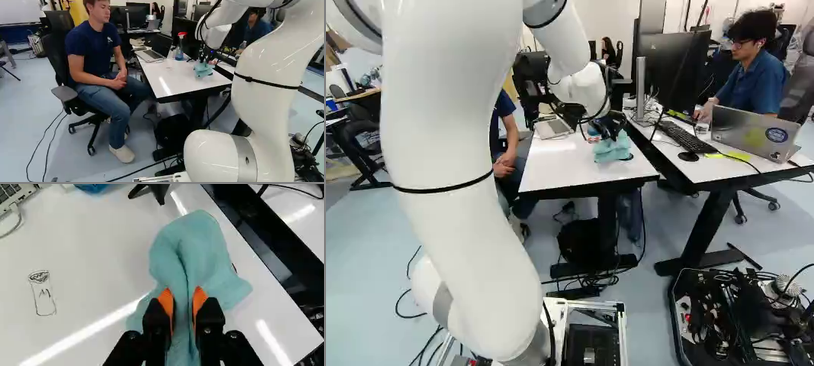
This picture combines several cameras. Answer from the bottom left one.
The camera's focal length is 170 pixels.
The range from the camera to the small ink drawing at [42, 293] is 12 in.
